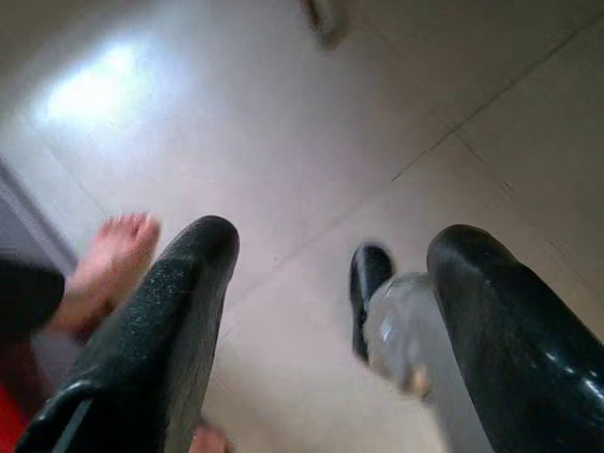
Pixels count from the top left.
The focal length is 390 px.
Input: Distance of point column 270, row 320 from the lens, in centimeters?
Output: It's roughly 64.1 centimeters from the lens.
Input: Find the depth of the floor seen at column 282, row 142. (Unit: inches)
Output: It's roughly 25.5 inches from the lens.
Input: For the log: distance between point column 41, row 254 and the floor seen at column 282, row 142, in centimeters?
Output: It's about 46.2 centimeters.
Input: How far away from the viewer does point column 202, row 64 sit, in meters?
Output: 0.653 meters or so.
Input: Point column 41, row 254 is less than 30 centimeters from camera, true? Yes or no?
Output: no
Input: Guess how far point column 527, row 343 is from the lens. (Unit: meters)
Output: That's 0.060 meters.
